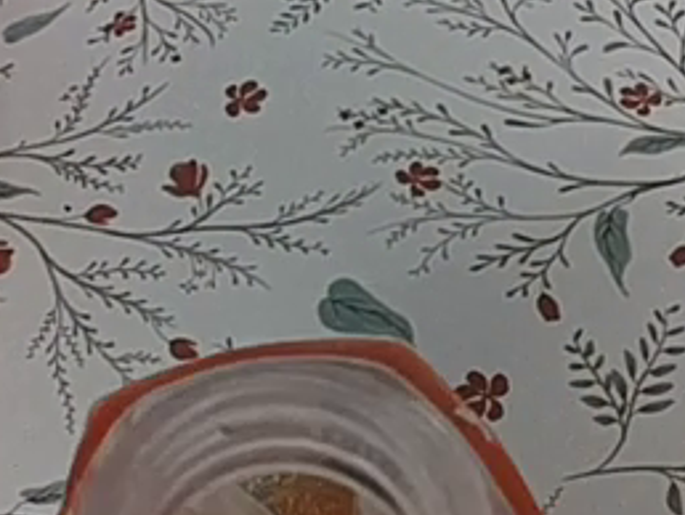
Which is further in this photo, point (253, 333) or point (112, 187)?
point (112, 187)

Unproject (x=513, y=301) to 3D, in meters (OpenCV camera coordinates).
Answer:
(0.053, 0.014, 0.279)

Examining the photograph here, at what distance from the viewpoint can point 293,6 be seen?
0.35m

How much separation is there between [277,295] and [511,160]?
93mm

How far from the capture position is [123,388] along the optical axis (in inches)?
10.59

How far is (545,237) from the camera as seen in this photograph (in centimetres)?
29.0

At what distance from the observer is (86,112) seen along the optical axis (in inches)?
13.05

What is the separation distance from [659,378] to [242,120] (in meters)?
0.17

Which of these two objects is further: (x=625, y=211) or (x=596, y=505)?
(x=625, y=211)

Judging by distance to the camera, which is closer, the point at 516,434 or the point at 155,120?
the point at 516,434

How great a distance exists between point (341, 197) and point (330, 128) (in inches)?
1.18

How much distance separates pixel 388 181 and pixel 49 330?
0.406ft

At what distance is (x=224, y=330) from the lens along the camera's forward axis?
28.1 cm

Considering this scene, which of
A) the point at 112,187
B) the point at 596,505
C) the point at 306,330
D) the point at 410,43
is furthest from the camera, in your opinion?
the point at 410,43

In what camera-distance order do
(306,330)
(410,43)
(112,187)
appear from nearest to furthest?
1. (306,330)
2. (112,187)
3. (410,43)

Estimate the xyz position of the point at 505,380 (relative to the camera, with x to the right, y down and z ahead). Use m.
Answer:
(0.048, 0.037, 0.265)

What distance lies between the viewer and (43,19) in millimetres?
361

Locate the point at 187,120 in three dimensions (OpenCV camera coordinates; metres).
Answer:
(-0.057, -0.049, 0.326)

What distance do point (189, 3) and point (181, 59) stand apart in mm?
32

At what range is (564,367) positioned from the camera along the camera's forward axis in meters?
0.27

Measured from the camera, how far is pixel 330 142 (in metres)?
0.32

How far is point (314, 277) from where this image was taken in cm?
28.8

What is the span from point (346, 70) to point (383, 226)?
0.07 meters
